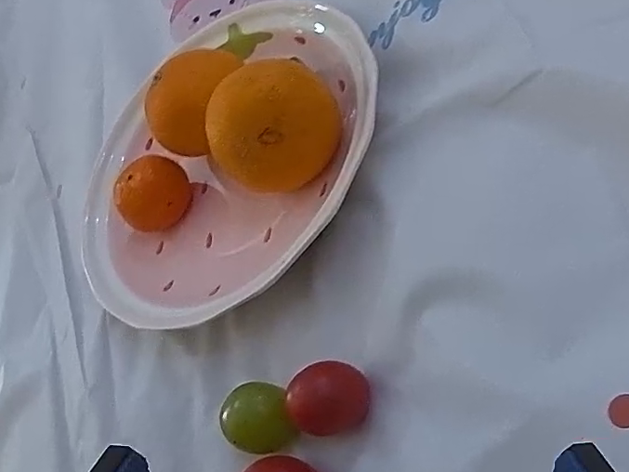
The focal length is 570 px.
Q: Not the pixel distance, the real one: how far is the green tomato at column 252, row 419 from the red tomato at column 329, row 394?
A: 1.5 inches.
Q: Ignore everything else; how wide is the red tomato at column 329, row 394?
A: 1.3 inches.
Q: From the camera's point of view, is the red tomato at column 329, row 394 or the pink plate farther away?
A: The pink plate.
